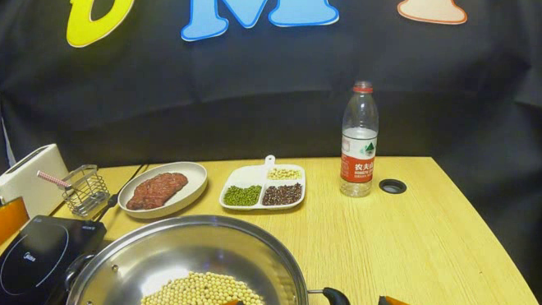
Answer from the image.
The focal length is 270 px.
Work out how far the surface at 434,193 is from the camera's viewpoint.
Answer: 43.8 cm
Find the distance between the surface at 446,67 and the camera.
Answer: 48.5 cm
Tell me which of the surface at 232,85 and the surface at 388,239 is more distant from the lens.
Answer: the surface at 232,85
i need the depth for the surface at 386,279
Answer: 27.0 cm
